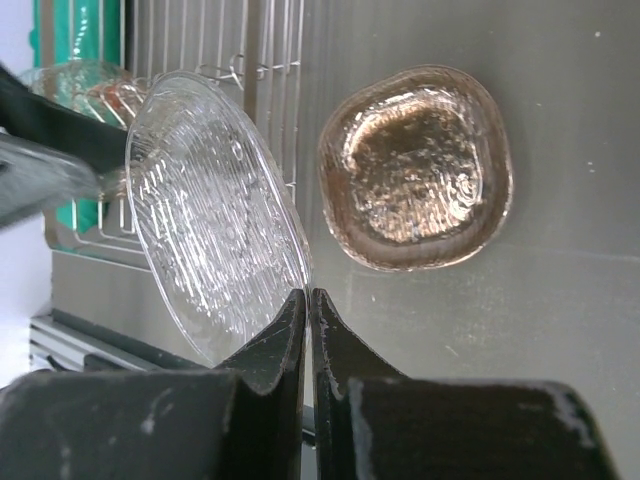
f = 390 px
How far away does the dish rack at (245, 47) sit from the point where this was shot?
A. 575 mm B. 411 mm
B
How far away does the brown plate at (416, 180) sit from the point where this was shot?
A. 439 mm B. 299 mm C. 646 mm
B
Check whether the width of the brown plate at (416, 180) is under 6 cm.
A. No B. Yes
A
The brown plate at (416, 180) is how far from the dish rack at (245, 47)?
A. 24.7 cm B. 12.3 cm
A
